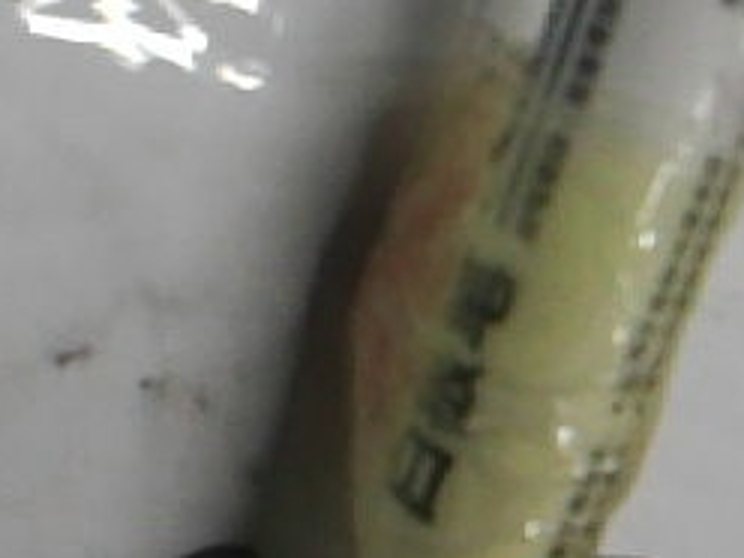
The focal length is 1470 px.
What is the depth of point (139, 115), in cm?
9.3
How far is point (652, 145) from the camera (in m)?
0.086
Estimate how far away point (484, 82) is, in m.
0.094
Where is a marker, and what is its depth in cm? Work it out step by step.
Pixel: (577, 178)
Edge pixels: (385, 227), (675, 342)
Apparent size = sqrt((675 - 385)^2 + (342 - 227)^2) = 312 px
Physical size: about 2.0 cm
Distance = focal length * physical size / apparent size = 1470 * 2.0 / 312 = 9.4 cm
